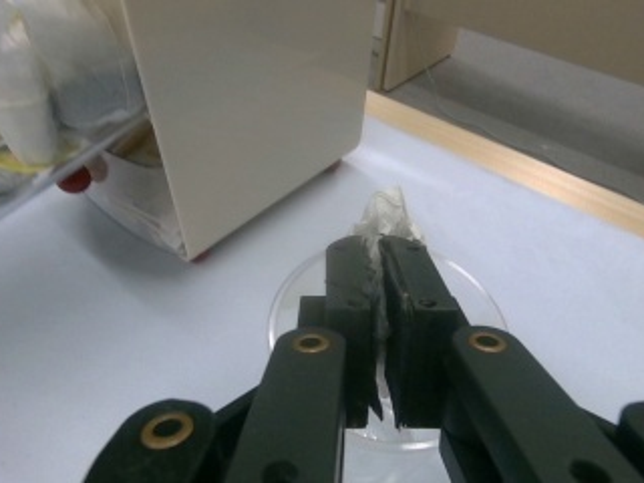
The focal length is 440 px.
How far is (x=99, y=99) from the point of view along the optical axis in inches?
6.35

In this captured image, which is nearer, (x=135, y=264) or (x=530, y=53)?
(x=135, y=264)

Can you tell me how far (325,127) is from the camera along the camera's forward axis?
275 mm

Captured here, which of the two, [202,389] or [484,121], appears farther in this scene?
[484,121]

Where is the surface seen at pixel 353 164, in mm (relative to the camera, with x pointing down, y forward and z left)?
(-60, 339, -24)

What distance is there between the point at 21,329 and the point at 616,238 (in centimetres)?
36.8

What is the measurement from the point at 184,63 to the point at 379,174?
185 mm

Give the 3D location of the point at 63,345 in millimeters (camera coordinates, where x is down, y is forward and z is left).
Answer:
(53, 224, 131)

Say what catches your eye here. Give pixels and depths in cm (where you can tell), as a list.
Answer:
- white tea bag [387,214]
- box [248,111]: 21.7 cm

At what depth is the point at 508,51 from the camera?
2.11 m

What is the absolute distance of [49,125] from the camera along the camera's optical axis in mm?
154

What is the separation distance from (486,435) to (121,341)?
0.692 feet

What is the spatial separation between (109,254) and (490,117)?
1684mm

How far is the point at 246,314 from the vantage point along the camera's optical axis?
24.0cm

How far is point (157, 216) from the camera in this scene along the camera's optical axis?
228 mm

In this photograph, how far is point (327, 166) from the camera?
0.30m

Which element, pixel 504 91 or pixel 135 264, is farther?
pixel 504 91

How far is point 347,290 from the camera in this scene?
0.09 meters
